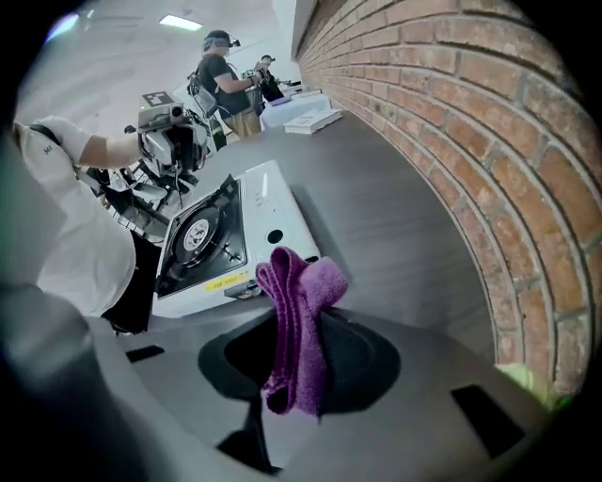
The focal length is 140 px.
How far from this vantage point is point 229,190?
10.98 inches

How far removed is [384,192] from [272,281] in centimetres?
31.3

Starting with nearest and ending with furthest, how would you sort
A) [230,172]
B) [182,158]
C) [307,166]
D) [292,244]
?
[292,244] → [182,158] → [307,166] → [230,172]

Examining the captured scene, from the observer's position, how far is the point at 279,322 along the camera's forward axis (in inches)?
3.35

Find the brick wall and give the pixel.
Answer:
(451, 121)

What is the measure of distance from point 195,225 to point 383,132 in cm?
64.4

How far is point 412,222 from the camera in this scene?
0.235m

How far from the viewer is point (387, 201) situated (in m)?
0.272

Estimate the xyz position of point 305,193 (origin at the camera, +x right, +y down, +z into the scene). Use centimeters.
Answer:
(1.5, -11.0, 34.0)

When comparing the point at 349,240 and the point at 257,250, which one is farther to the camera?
the point at 349,240

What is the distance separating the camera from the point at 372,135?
0.423m

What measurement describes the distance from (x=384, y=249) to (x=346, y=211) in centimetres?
10.7

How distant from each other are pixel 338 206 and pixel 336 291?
232 millimetres

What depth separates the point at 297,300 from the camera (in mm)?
95

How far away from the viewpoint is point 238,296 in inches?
7.27

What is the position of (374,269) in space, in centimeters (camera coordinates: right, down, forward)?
(12.5, 5.2, 21.5)

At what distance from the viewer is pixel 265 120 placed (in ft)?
3.379

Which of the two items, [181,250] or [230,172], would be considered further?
[230,172]
